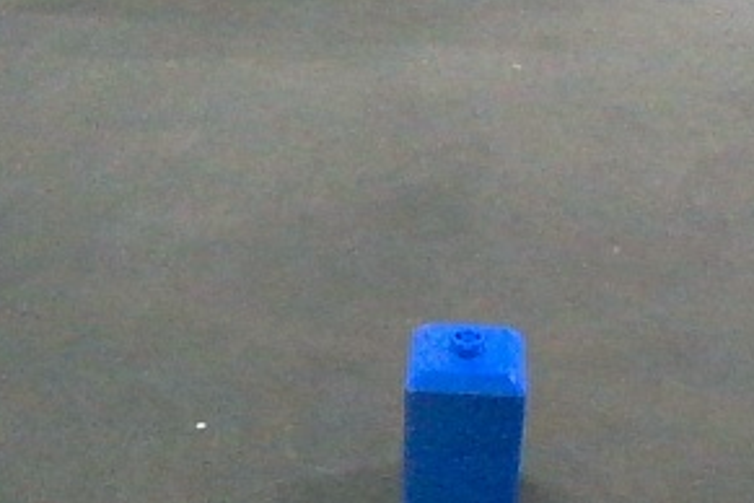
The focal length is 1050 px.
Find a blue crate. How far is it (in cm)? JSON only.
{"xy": [470, 372], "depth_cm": 38.8}
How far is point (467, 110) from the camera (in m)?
0.888
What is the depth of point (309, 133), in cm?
81.6
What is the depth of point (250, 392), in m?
0.496
